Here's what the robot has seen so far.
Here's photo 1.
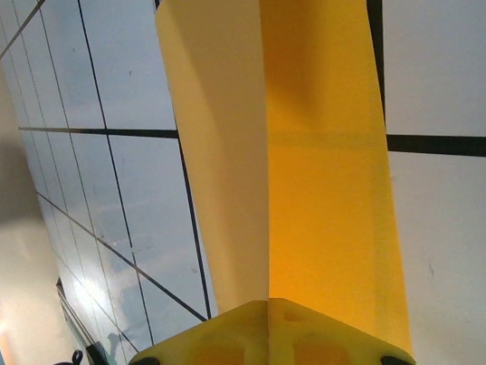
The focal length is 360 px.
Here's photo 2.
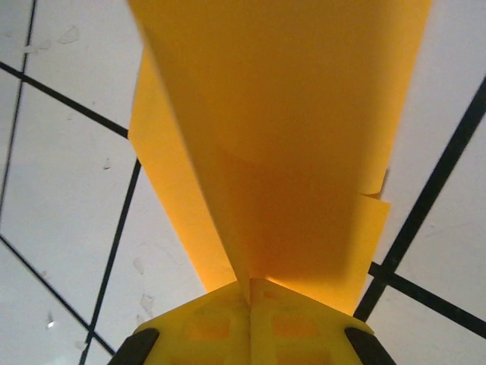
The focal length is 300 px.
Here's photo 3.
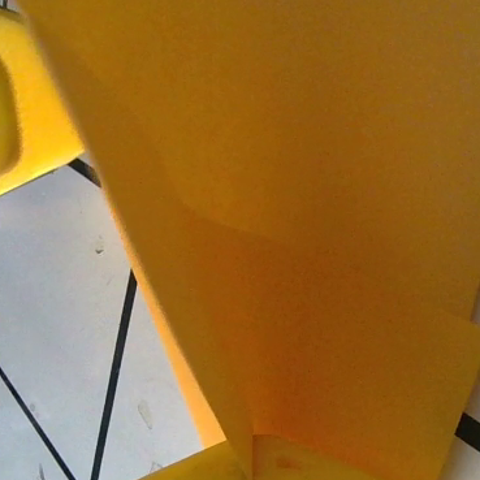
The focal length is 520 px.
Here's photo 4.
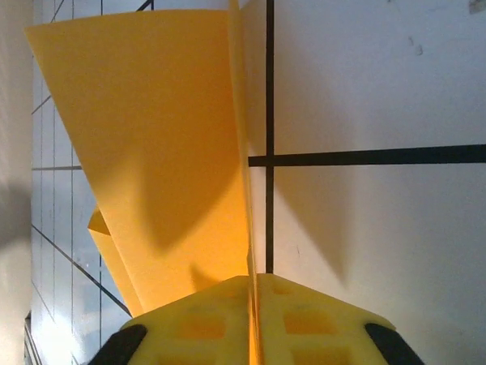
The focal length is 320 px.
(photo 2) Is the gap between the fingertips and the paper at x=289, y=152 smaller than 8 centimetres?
yes
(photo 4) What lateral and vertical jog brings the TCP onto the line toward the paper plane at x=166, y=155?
left by 2.9 centimetres / up by 3.0 centimetres
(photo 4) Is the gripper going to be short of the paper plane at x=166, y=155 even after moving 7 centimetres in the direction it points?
no
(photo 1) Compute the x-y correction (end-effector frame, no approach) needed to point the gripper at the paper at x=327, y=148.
right by 1.6 centimetres / up by 3.9 centimetres
